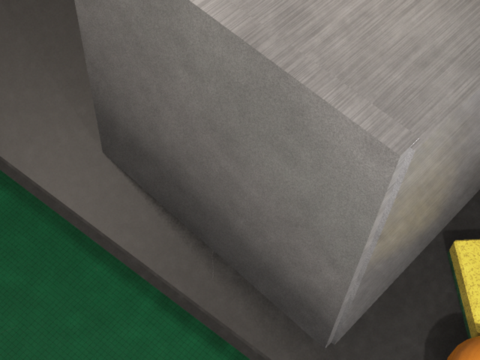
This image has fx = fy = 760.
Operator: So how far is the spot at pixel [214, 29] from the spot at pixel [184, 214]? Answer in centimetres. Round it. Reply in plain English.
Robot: The actual distance between the spot at pixel [214, 29] and the spot at pixel [184, 214] is close to 26 cm.
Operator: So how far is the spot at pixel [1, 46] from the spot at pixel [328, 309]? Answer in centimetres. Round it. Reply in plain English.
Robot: The actual distance between the spot at pixel [1, 46] and the spot at pixel [328, 309] is close to 45 cm.
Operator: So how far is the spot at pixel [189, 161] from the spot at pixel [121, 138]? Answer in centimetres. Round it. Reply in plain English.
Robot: The actual distance between the spot at pixel [189, 161] and the spot at pixel [121, 138] is close to 10 cm.
